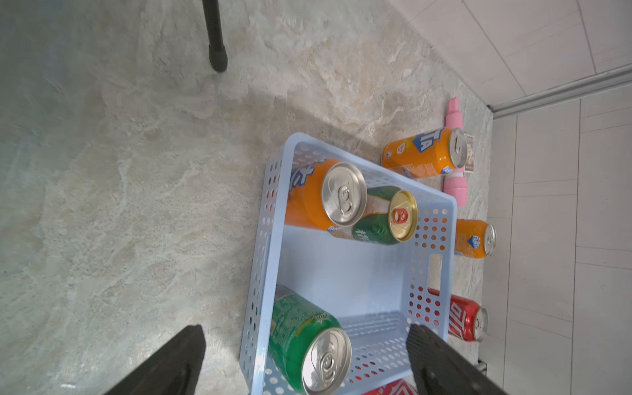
Give me the fingertip distance to the bright green can at column 307, row 342. Tell me briefly. About 0.101 m straight-line.
Which way to the light-blue basket at column 376, row 168 from the tool tip, left or right? Tell me briefly. Right, no doubt.
Measure how far the light-blue basket at column 376, row 168 sits above or below the gripper's centerline in the wrist view. Tell me briefly. Moving 0.007 m up aligns it.
In the direction the gripper is pointing, how far off is the light-blue basket at column 376, row 168? Tell me briefly. That'd be 0.196 m.
